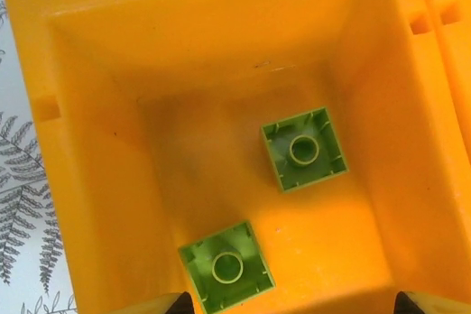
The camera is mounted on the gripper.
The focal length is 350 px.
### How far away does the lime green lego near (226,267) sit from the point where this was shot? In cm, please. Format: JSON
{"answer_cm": 15.0}

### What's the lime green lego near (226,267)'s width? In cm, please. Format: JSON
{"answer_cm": 3.0}

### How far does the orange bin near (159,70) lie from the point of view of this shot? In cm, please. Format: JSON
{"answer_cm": 14.5}

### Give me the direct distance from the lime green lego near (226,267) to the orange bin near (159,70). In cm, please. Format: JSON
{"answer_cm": 8.7}

